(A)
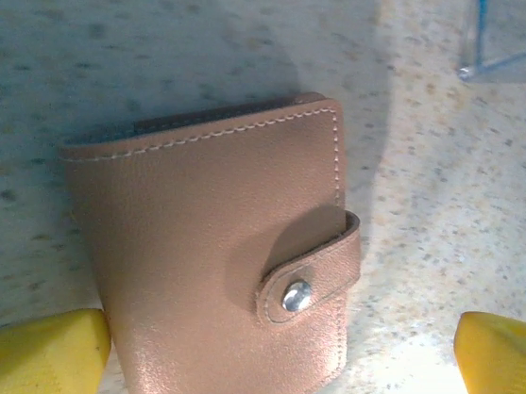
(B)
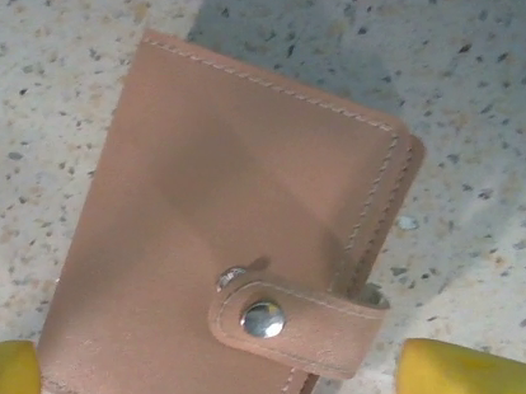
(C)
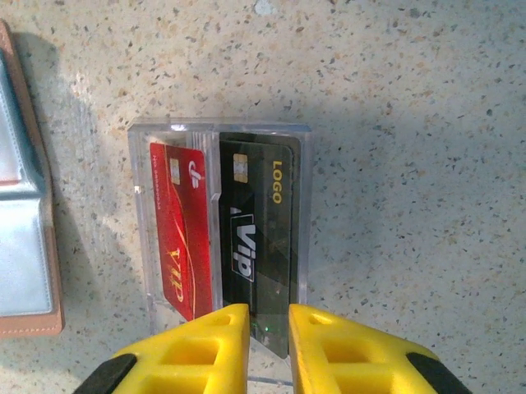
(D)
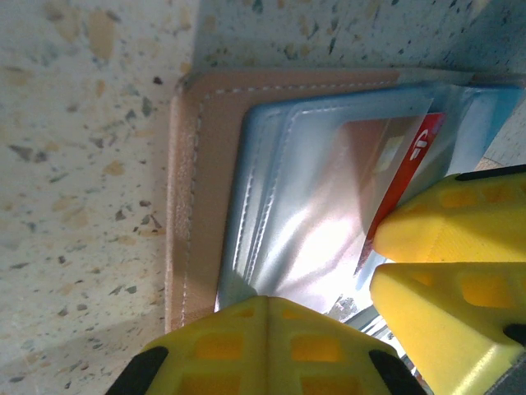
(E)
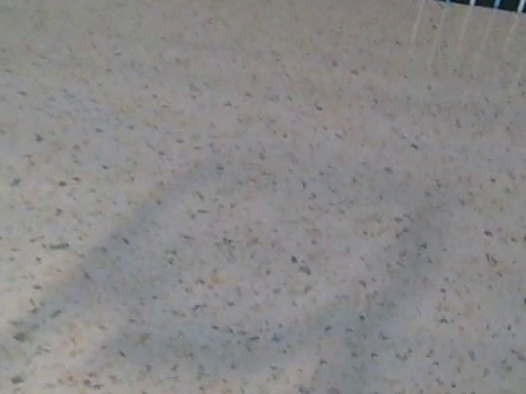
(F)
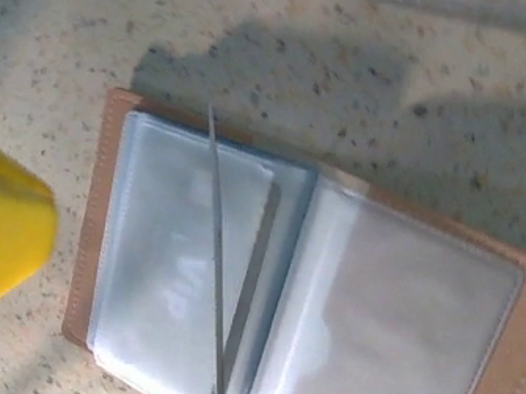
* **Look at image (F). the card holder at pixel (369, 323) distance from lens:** 0.170 meters
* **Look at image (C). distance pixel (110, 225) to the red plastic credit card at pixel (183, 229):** 0.061 meters
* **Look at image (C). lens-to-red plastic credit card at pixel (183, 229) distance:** 0.142 meters
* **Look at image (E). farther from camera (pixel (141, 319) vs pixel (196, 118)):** pixel (196, 118)
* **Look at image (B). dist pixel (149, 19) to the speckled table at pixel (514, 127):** 0.102 meters
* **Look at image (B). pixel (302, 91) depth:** 0.118 meters
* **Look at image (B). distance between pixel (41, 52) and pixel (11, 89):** 0.015 meters
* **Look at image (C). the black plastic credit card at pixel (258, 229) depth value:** 0.126 meters
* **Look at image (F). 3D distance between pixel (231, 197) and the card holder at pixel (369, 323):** 0.055 meters
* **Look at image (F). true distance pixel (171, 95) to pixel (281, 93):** 0.042 meters
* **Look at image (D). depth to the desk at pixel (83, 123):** 0.045 meters
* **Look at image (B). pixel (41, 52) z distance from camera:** 0.142 meters
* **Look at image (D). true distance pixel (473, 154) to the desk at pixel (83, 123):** 0.147 meters
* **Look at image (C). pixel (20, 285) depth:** 0.167 meters
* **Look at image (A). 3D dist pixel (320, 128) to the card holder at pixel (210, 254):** 0.044 meters
